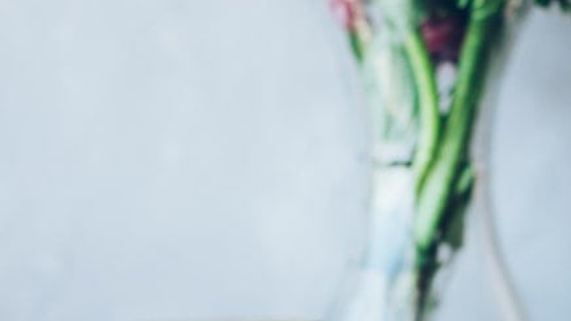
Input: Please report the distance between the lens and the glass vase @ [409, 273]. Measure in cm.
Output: Close to 86.8 centimetres.
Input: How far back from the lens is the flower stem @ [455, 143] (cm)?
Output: Estimated at 85.9 centimetres.
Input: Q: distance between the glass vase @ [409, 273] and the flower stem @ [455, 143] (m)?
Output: Close to 0.051 metres.
